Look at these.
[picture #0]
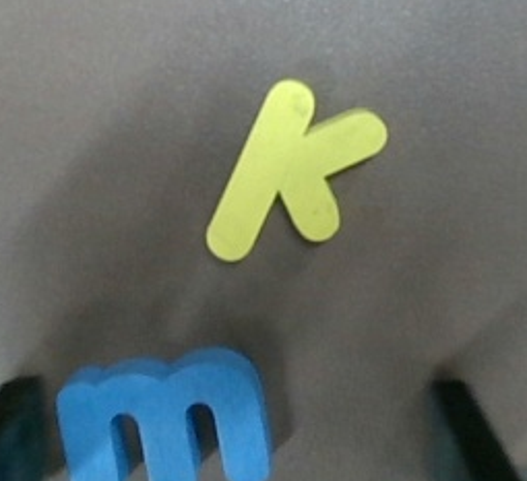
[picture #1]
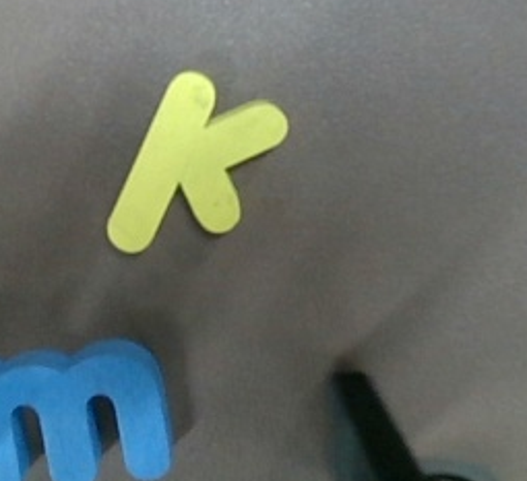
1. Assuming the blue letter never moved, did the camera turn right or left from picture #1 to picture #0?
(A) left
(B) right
(A) left
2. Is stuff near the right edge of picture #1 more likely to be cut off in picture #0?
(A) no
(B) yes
(B) yes
